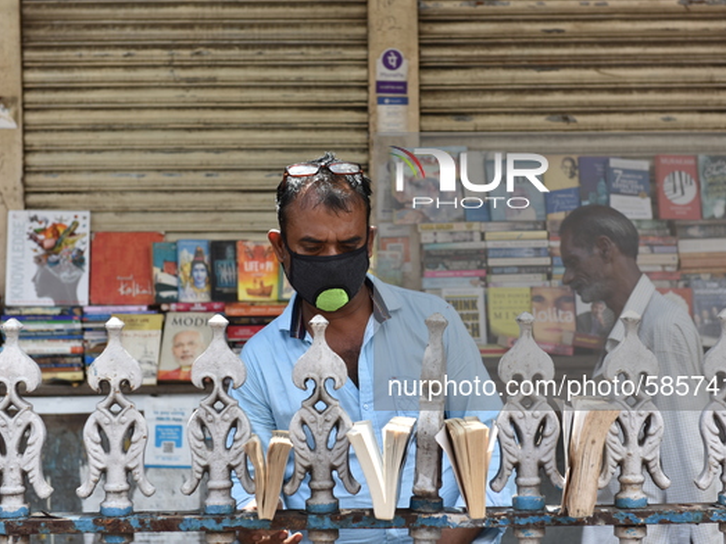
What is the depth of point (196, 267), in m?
4.742
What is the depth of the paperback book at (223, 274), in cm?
476.2
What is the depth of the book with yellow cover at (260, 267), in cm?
474.2
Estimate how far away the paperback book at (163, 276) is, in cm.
474.6
